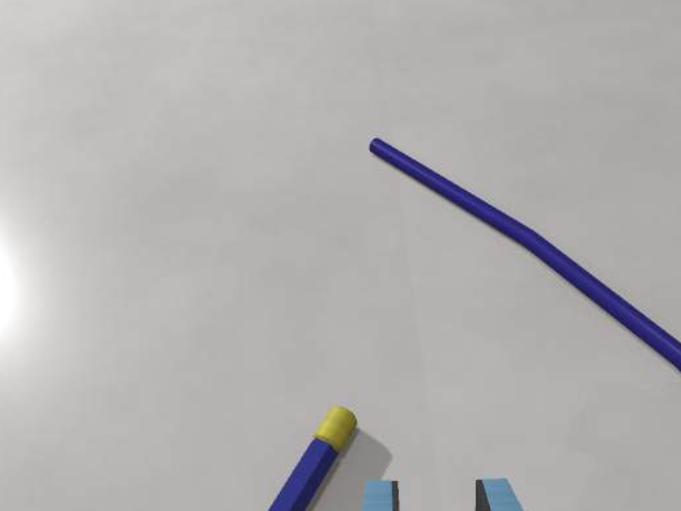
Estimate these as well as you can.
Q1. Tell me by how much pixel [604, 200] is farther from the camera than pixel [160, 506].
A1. My estimate is 64mm.

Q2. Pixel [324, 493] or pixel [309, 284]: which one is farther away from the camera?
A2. Pixel [309, 284] lies farther out.

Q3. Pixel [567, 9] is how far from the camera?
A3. It's 354mm away.

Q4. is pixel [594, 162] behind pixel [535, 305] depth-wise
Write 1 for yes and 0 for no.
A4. 1

